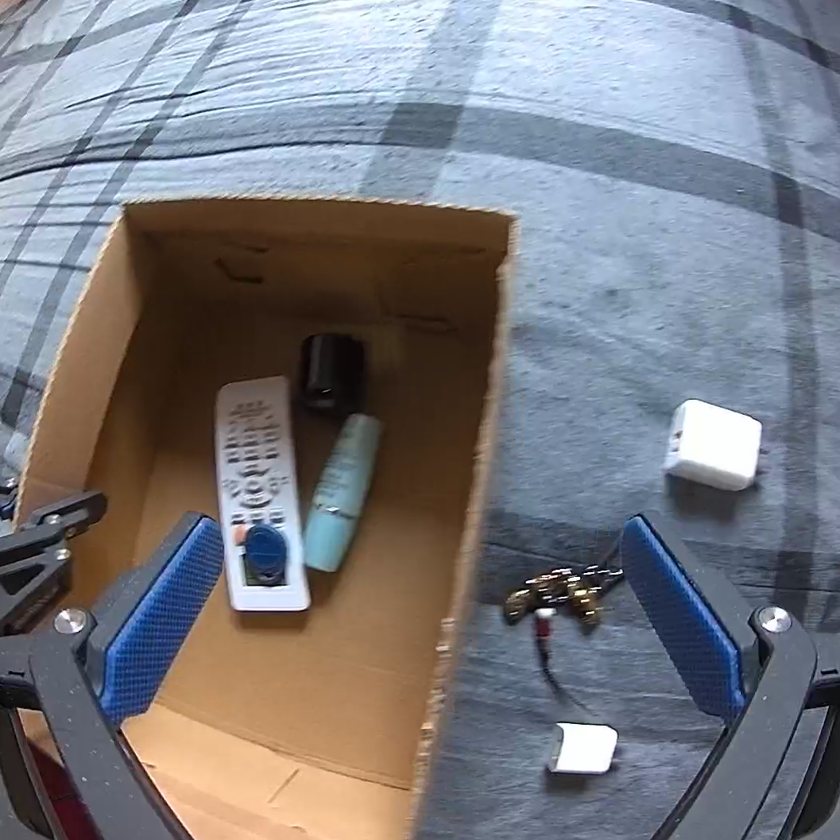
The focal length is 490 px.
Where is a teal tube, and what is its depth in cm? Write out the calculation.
Pixel: (347, 474)
Edges: (317, 484), (364, 499)
Apparent size = sqrt((364 - 317)^2 + (499 - 484)^2) = 49 px
Real size ≈ 2.6 cm
Depth = focal length * real size / apparent size = 490 * 2.6 / 49 = 26.0 cm
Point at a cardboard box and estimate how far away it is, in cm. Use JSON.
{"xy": [285, 733], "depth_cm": 22.5}
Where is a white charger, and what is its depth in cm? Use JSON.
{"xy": [714, 446], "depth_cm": 23.6}
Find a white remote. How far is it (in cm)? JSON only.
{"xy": [259, 506], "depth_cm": 25.4}
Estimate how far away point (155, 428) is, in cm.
28.5
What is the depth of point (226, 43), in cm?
45.1
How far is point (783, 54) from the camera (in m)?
0.35
